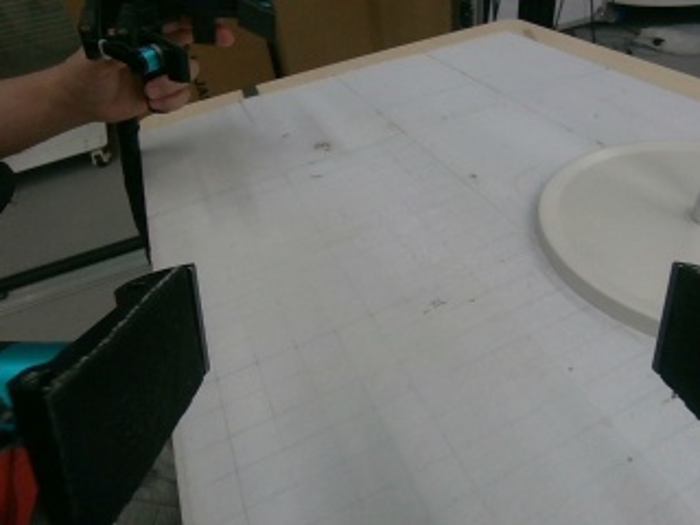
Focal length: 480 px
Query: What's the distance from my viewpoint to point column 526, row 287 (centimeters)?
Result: about 28.2 cm
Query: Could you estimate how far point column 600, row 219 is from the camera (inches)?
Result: about 11.9 in
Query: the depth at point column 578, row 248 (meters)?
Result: about 0.285 m
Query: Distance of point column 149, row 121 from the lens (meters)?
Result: about 0.580 m
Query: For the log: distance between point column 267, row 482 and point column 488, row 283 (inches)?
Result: about 6.6 in
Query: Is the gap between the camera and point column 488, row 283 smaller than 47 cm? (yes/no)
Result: yes
